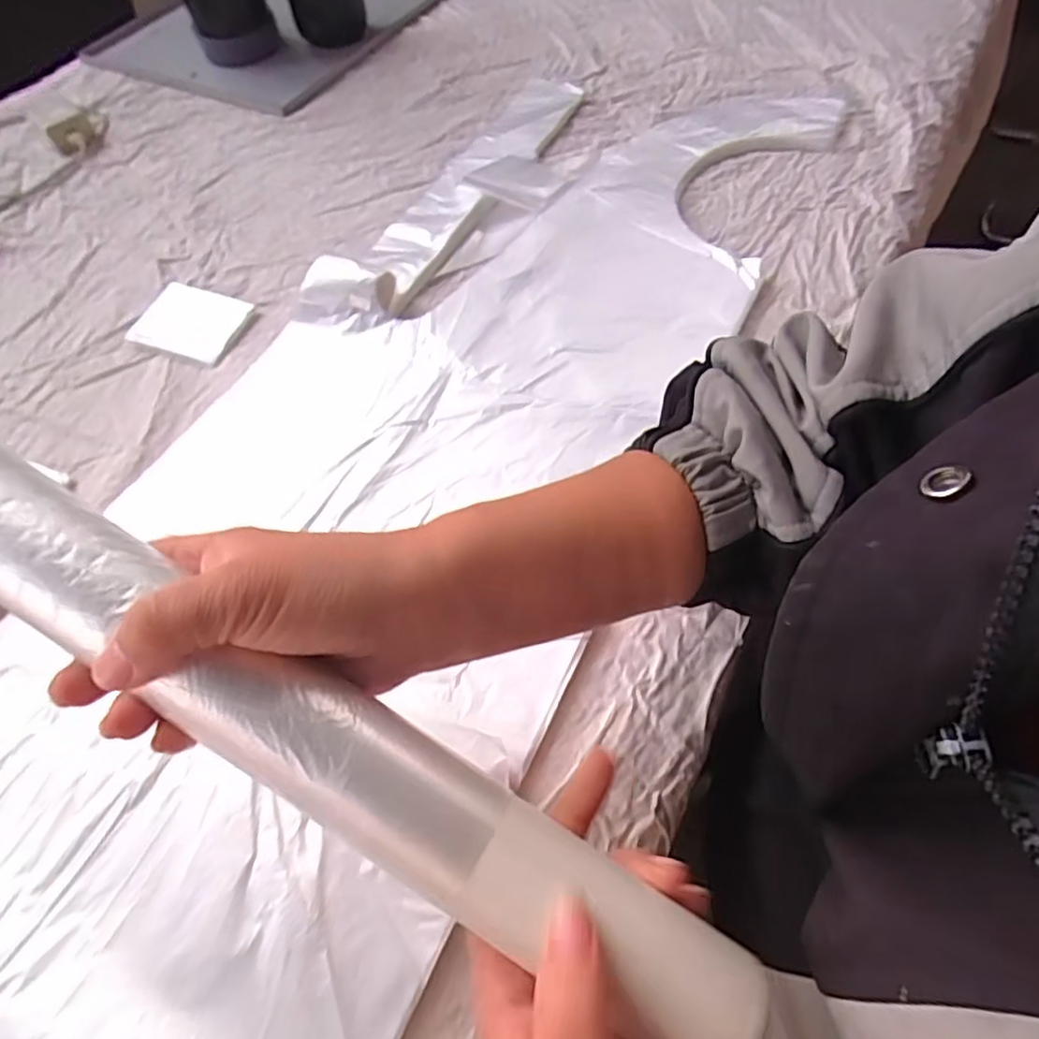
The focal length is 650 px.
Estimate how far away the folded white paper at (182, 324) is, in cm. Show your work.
Endpoints: (125, 339), (254, 306)
Physical size: about 10.6 cm
Size in the image = sqrt((254 - 125)^2 + (339 - 306)^2) = 133 px
Depth = focal length * physical size / size in the image = 650 * 10.6 / 133 = 51.8 cm
